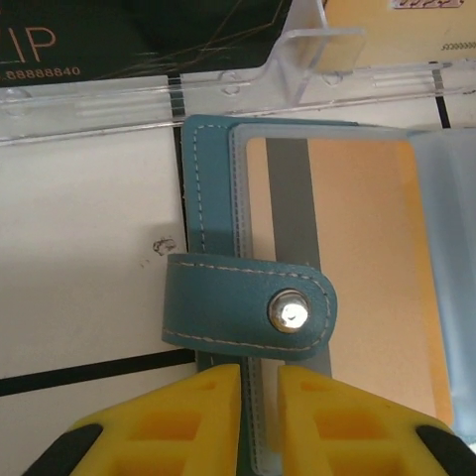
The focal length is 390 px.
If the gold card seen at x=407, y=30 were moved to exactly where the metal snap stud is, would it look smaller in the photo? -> No.
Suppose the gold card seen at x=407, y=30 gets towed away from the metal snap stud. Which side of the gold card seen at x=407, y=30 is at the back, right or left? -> Left.
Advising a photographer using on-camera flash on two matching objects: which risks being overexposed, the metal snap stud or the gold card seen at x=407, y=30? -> The metal snap stud.
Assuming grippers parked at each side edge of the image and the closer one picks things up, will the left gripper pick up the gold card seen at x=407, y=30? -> No.
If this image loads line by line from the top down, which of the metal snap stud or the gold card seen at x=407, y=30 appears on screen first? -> The gold card.
